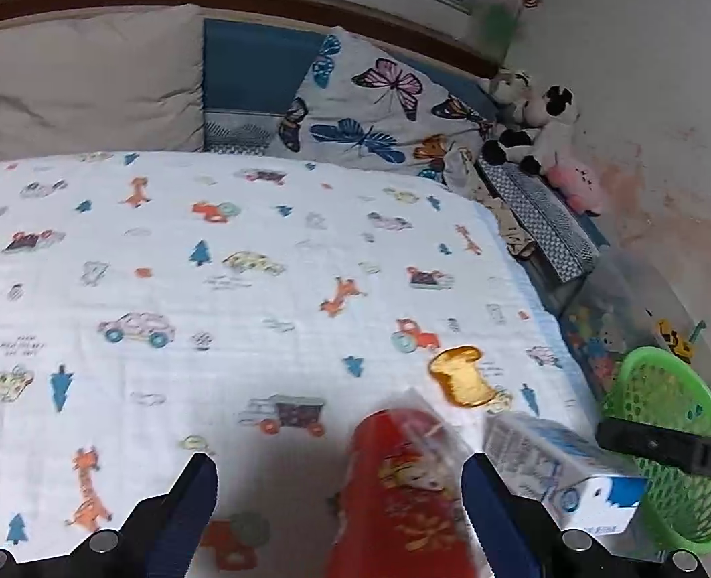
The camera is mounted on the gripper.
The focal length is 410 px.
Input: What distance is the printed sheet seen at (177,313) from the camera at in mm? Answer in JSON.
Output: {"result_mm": 276}
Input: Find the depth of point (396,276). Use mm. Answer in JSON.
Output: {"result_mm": 389}
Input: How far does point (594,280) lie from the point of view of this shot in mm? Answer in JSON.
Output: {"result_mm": 879}
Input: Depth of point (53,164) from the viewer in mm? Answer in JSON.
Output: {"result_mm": 352}
